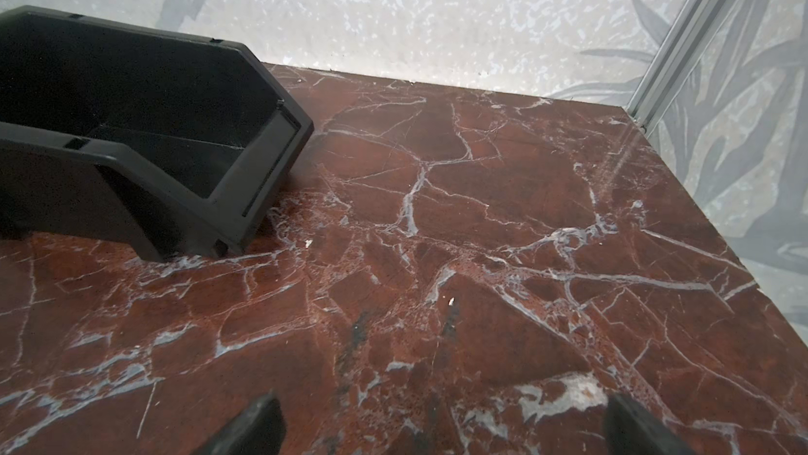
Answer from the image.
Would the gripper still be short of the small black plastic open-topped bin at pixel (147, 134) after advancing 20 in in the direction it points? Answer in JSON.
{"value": false}
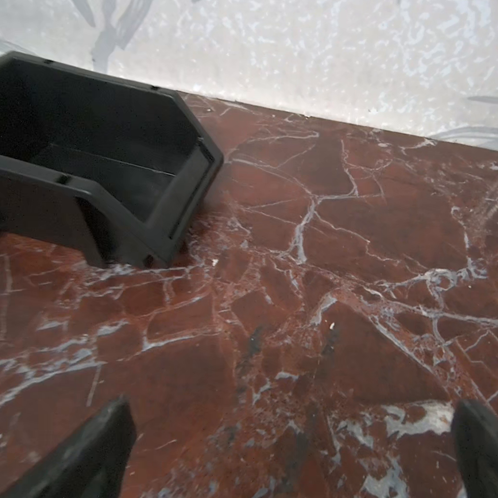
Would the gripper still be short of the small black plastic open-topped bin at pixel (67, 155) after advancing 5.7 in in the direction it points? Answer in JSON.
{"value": true}
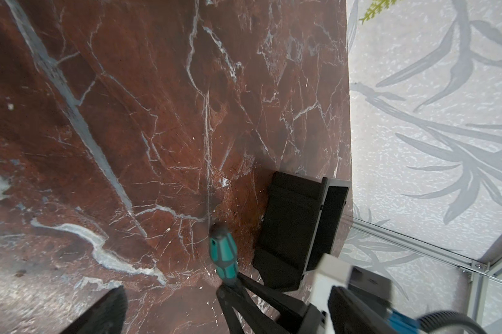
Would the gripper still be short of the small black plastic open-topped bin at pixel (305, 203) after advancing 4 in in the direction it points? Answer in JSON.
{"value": true}
